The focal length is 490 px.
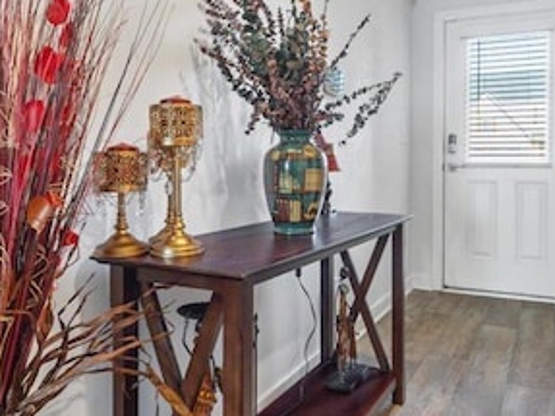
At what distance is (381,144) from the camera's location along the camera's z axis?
3058 mm

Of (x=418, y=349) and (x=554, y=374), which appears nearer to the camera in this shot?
(x=554, y=374)

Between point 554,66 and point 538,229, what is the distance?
1.14 meters

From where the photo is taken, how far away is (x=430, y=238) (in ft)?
11.9

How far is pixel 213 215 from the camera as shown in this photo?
67.0 inches

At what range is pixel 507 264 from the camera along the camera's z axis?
3.41 m

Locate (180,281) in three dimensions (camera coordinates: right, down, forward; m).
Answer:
(-0.20, 0.16, 1.16)

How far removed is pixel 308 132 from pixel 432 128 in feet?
7.53

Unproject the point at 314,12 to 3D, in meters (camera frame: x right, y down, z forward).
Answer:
(0.19, -0.92, 2.23)

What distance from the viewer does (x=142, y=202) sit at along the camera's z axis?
142 cm

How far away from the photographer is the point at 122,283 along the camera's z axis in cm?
124

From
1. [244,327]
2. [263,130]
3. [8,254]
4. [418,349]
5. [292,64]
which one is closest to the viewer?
[8,254]

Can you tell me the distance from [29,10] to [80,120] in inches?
10.8

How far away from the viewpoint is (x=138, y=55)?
4.51 ft

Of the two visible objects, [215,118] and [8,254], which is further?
[215,118]

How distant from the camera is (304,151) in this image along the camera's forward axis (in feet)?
5.09

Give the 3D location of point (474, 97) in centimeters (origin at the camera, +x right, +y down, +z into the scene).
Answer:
(147, -82, 339)

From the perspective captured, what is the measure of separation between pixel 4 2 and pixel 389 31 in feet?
8.90

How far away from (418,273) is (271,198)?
2.41 metres

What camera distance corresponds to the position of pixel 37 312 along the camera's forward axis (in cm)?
92

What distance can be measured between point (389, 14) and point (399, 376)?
2.29 metres

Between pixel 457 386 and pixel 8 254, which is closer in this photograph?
pixel 8 254

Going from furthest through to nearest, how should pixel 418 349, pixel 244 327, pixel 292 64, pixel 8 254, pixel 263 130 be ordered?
pixel 418 349
pixel 263 130
pixel 292 64
pixel 244 327
pixel 8 254
